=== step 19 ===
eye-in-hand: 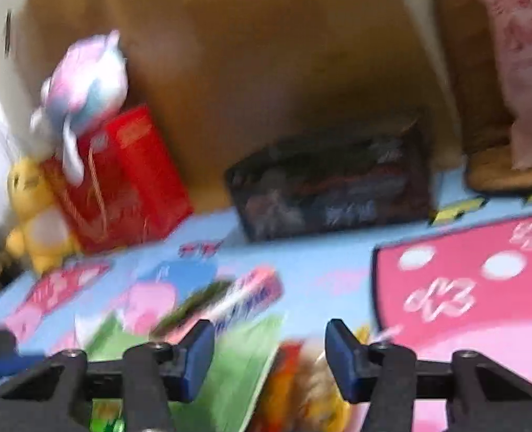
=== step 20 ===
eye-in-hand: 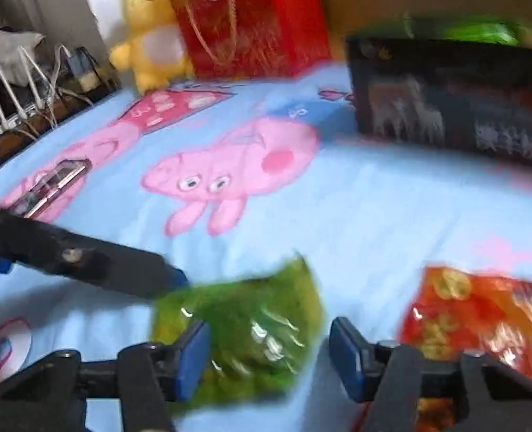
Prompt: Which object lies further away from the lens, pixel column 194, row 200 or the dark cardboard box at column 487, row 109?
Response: Pixel column 194, row 200

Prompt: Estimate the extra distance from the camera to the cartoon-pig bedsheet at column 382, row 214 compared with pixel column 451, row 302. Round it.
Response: About 7 cm

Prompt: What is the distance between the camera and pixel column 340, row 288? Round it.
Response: About 18 cm

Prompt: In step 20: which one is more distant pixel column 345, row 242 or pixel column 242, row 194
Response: Pixel column 242, row 194

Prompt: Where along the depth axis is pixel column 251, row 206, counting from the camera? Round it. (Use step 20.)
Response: About 26 cm

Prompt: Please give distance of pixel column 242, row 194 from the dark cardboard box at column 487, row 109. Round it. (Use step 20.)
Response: About 18 cm

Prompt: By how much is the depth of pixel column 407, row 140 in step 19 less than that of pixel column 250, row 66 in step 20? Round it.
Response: 23 cm

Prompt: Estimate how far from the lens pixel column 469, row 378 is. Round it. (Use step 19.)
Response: About 7 cm

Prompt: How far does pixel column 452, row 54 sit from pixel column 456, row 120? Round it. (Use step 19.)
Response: About 8 cm

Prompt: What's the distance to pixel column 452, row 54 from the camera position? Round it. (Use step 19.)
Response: About 38 cm

